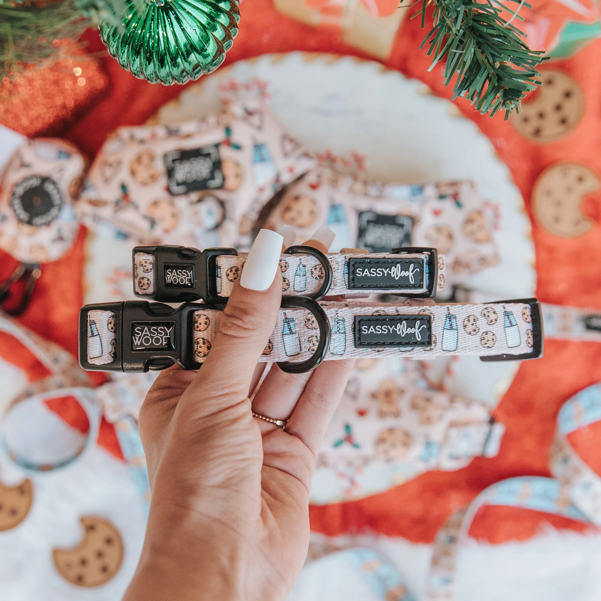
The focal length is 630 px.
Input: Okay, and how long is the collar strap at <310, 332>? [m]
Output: about 0.18 meters
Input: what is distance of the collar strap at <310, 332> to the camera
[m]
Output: about 0.24 meters
